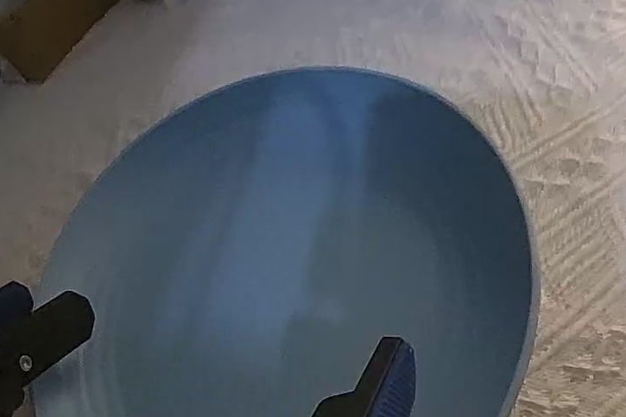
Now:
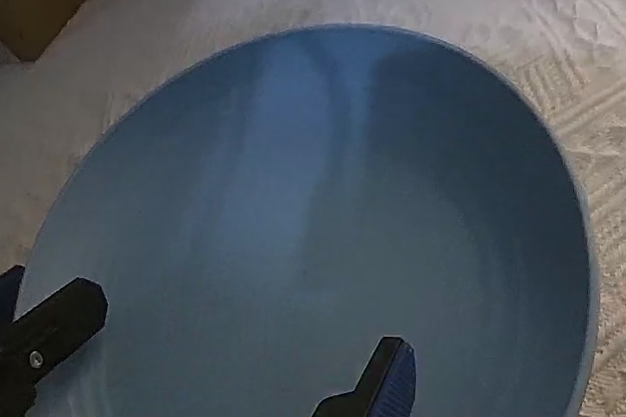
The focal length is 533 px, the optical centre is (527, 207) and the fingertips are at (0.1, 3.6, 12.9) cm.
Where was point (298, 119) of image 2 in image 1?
[295, 150]
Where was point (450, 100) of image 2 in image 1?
[424, 136]
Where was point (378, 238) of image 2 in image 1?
[365, 257]
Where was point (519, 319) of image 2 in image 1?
[476, 321]
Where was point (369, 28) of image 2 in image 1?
[354, 70]
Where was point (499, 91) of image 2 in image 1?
[466, 129]
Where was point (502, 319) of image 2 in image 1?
[463, 321]
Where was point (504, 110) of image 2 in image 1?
[471, 146]
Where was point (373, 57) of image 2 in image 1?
[367, 99]
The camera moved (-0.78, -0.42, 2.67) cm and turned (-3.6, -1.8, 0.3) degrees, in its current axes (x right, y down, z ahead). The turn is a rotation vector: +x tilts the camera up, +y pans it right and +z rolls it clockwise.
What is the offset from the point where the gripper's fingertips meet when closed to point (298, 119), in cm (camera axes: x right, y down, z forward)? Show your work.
Match in image 1: (295, 150)
Lens distortion: too large to triangulate
Depth ≈ 17.2 cm
Right of the camera ≈ -8.0 cm
Down from the camera ≈ -3.1 cm
Offset = (right, down, depth) - fingertips = (-8.0, -3.1, 17.2) - (0.1, 3.6, 12.9) = (-8.1, -6.7, 4.3) cm
Between the fingers? no
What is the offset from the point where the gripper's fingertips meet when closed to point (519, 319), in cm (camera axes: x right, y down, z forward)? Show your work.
Match in image 1: (476, 321)
Lens distortion: small
With the camera's turn undone = (476, 321) rotated by (3.6, 1.8, -0.3) degrees = (494, 286)
Disparity in y = 286 - 319 = -33 px
Pixels from centre = 286 - 207 = 79 px
Depth = (focal length * move down - pixels from centre * move ahead) / disparity = (533 * (-0.42) - 79 * 2.67) / (-33) = (-223.86 - 210.93) / (-33) = -434.79 / (-33) = 13.2 cm
Right of the camera = (x - centre x) * depth / focal length = (519 - 527) * 13.2 / 533 = -0.2 cm
Down from the camera = (y - centre y) * depth / focal length = (319 - 207) * 13.2 / 533 = 2.8 cm
Offset = (right, down, depth) - fingertips = (-0.2, 2.8, 13.2) - (0.1, 3.6, 12.9) = (-0.3, -0.8, 0.3) cm
Between the fingers? yes
